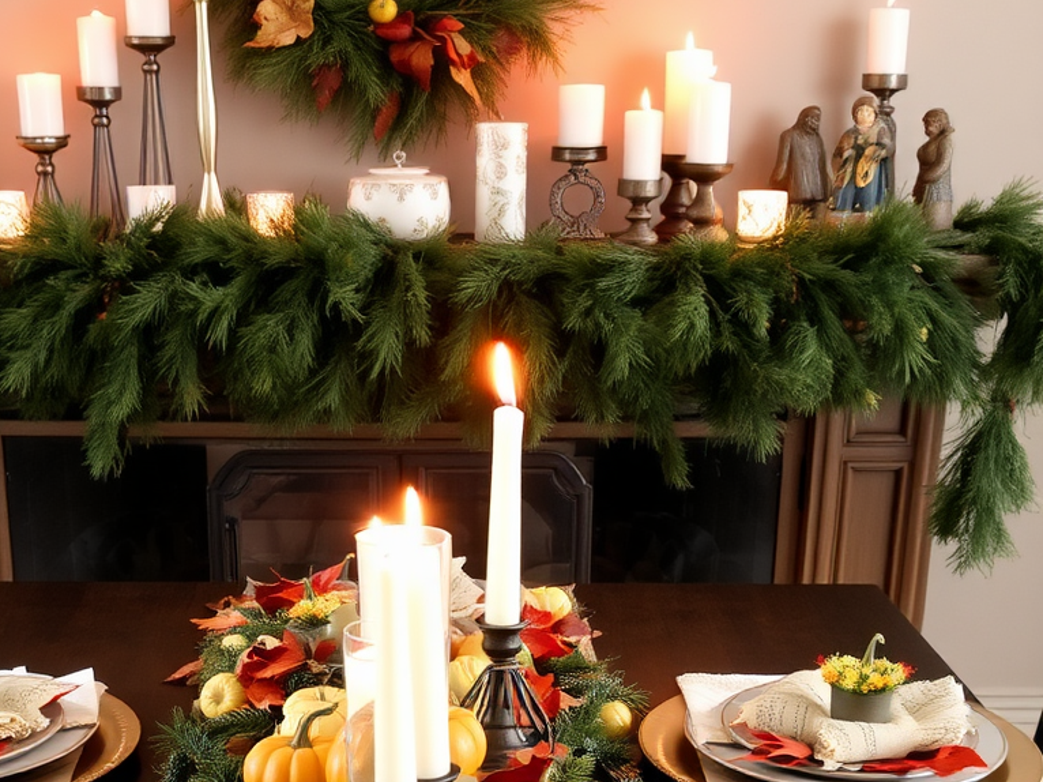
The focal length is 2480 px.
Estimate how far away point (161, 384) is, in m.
3.199
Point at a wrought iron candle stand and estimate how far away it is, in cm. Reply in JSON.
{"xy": [206, 83], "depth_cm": 338.7}
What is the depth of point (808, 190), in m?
3.497
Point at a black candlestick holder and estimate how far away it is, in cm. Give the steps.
Position in the image: (153, 112)
Opposite edges: (149, 37), (154, 183)
Apparent size = sqrt((154 - 149)^2 + (183 - 37)^2) = 146 px
Physical size: about 21.2 cm
Distance from the camera = focal length * physical size / apparent size = 2480 * 21.2 / 146 = 360.1 cm
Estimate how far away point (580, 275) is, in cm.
304.9
